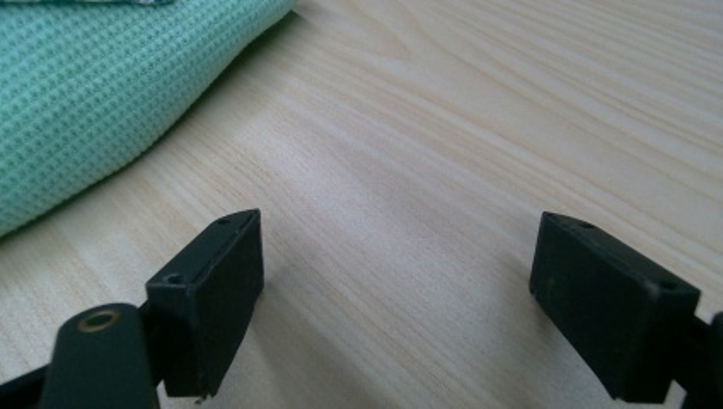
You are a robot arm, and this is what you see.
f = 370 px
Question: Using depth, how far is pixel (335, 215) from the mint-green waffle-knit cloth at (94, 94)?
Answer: Just about 8 cm.

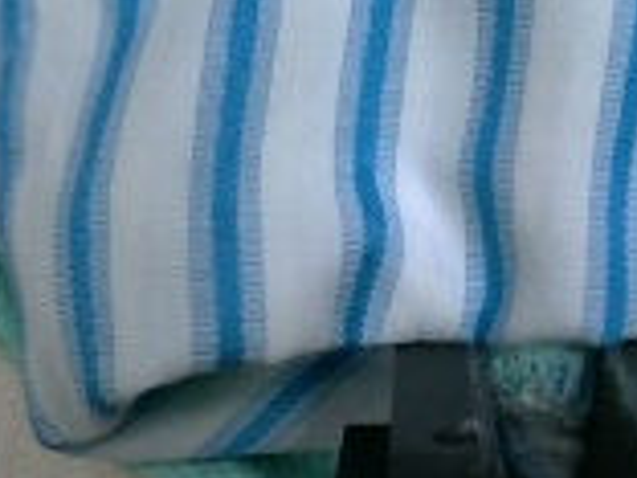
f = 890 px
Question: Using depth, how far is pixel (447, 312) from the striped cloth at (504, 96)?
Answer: Just about 2 cm.

